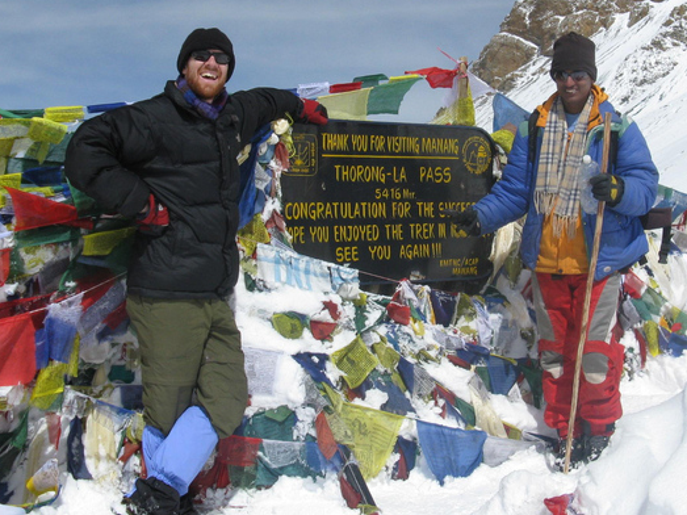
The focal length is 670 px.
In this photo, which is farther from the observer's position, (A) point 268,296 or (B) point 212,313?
(A) point 268,296

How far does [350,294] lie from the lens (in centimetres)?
365

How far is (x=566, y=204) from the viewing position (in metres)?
3.18

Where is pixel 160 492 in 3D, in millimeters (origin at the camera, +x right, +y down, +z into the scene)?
(-676, 873, 2584)

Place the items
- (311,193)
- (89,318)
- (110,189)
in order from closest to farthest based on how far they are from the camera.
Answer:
(110,189), (89,318), (311,193)

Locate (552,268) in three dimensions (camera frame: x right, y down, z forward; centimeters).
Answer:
(103, 6, 325)

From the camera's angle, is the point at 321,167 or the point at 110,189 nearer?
the point at 110,189

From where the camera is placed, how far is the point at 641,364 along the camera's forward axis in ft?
13.6

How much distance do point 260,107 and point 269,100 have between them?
97 millimetres

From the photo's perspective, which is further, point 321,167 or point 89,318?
point 321,167

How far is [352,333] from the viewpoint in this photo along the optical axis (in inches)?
141

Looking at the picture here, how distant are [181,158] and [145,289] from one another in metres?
0.54

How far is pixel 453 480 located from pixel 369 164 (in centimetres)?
179

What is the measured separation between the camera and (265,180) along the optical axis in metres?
3.60

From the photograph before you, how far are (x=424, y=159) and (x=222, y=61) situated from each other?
1.60m

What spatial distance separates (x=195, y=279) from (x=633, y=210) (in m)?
1.99

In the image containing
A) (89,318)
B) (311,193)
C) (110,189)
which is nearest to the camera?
(110,189)

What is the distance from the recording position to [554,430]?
11.7 feet

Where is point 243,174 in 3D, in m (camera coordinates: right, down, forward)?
(-0.51, -0.43, 3.52)

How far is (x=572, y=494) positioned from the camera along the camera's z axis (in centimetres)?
218

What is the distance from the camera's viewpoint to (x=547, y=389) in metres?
3.29

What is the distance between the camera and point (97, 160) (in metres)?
2.51

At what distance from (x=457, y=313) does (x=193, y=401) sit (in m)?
1.78
